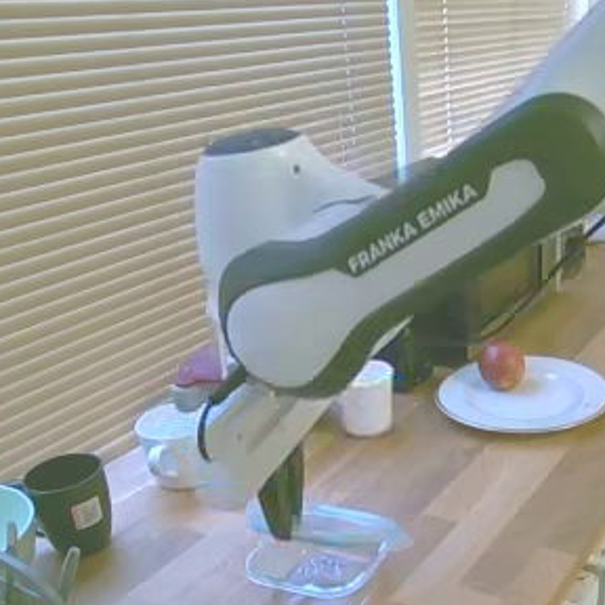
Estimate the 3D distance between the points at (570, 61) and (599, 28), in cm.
2.1
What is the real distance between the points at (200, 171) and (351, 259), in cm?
18.2
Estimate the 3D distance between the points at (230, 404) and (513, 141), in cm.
30.2
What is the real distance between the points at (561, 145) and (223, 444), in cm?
32.5
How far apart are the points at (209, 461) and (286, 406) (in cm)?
9.0
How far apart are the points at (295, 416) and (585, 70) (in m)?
0.376
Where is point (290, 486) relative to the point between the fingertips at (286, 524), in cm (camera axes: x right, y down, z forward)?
0.9, -3.8, -3.6
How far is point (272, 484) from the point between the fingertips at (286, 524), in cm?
6.2
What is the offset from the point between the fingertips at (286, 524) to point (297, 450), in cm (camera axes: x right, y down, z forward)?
1.5, -6.9, -3.9
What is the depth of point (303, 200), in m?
0.556
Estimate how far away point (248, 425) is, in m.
0.609
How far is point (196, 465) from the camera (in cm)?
61.1
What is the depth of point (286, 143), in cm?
54.8
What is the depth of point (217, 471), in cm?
60.6
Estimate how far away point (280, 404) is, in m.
0.658
